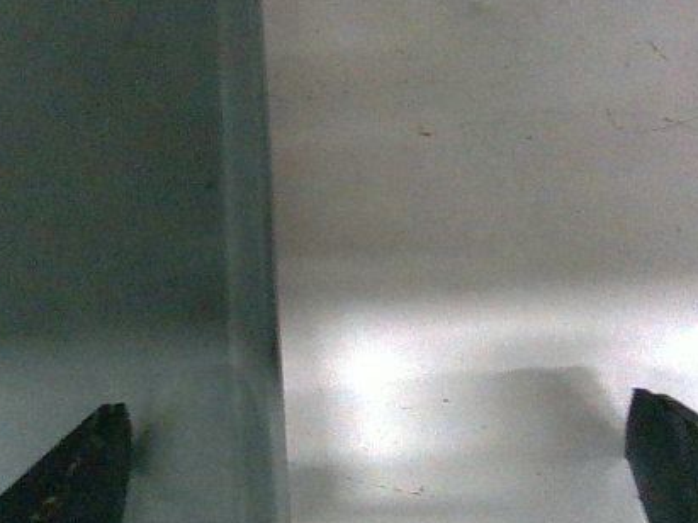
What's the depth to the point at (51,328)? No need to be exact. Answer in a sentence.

Looking through the camera, the point at (51,328) is about 11 cm away.

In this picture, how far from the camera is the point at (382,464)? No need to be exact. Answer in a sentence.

The image puts the point at (382,464) at a depth of 10 cm.

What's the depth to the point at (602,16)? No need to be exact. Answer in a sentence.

The point at (602,16) appears at a camera distance of 12 cm.

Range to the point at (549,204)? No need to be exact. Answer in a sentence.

The image puts the point at (549,204) at a depth of 11 cm.

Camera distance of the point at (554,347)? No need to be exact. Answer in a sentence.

The range from the camera to the point at (554,347) is 11 cm.

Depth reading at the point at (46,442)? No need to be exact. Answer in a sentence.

The point at (46,442) has a depth from the camera of 10 cm.

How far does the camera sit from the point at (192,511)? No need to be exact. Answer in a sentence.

The distance between the lens and the point at (192,511) is 10 cm.

